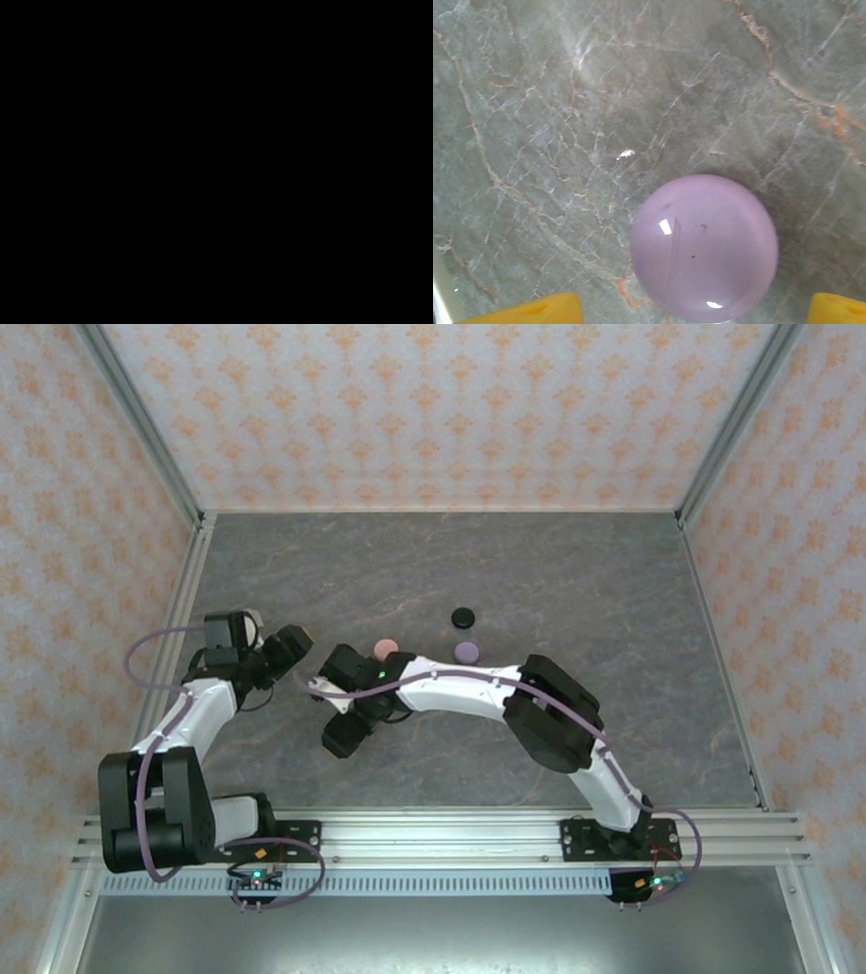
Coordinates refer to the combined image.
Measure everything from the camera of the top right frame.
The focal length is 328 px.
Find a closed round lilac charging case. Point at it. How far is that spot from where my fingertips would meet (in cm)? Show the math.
Where the fingertips would meet: pixel (694, 307), depth ≈ 9.3 cm
Closed round lilac charging case: pixel (705, 249), depth ≈ 10.1 cm
Ahead = object depth − fingertip depth = 10.1 − 9.3 = 0.8 cm
Right of the fingertips ≈ 0.3 cm
Down from the fingertips ≈ -1.5 cm
Total distance = √(ahead² + right² + down²) = √(0.8² + 0.3² + (-1.5)²) = 1.7 cm
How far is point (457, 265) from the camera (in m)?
0.157
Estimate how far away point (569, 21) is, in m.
0.133
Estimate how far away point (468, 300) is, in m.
0.156
